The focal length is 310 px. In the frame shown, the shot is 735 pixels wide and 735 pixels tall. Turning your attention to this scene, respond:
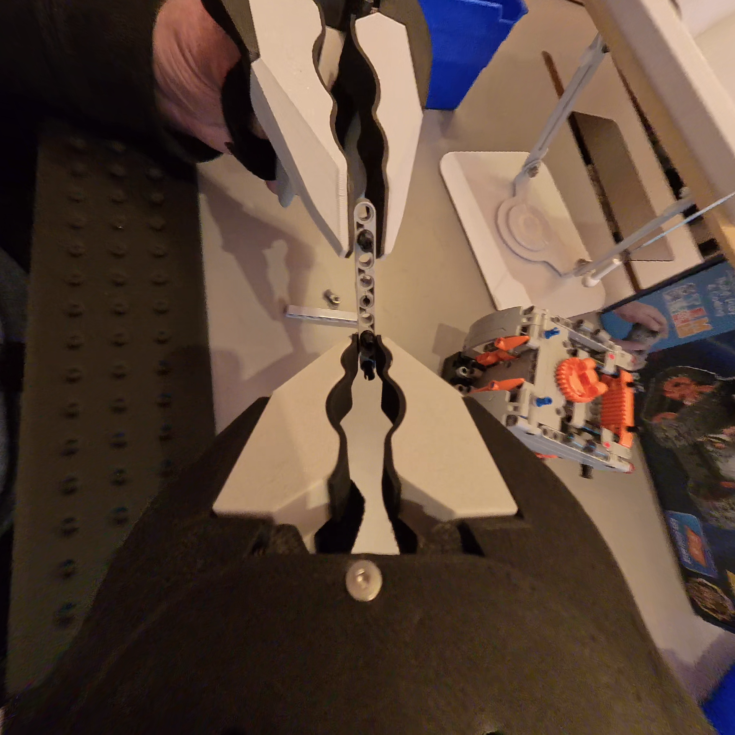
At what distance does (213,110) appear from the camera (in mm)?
173

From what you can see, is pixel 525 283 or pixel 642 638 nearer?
pixel 642 638

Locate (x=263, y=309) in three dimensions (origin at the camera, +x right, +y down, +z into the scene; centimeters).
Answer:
(-8.6, -4.8, 25.3)

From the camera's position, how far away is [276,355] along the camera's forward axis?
0.247 m

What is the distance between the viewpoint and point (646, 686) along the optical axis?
0.042 metres

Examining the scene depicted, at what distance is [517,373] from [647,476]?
0.825 ft

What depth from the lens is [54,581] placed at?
0.531 ft

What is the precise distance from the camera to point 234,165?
0.279 meters

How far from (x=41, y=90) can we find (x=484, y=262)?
1.208 ft

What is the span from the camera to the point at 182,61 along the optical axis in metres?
0.161

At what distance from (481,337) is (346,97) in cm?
16.8

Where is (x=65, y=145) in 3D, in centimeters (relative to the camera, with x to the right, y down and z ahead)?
(-21.6, -15.9, 22.1)

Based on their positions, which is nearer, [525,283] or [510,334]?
[510,334]

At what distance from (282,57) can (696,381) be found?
396 millimetres

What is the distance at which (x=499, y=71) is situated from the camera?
17.21 inches

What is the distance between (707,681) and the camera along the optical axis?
284 mm

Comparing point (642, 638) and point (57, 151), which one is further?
point (57, 151)
